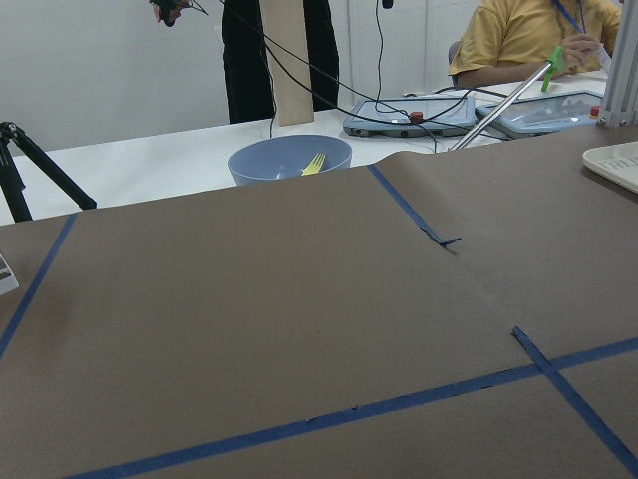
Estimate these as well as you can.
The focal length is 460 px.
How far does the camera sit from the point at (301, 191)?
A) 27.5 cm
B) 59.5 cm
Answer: B
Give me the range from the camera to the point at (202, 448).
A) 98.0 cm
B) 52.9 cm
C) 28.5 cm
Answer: C
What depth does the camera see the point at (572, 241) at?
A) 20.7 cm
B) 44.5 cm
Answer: B
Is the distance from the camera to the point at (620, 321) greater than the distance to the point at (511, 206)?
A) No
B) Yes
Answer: A
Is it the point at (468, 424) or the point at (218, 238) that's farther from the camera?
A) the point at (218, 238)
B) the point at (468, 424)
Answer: A
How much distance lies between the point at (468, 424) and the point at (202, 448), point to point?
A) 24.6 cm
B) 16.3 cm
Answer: B
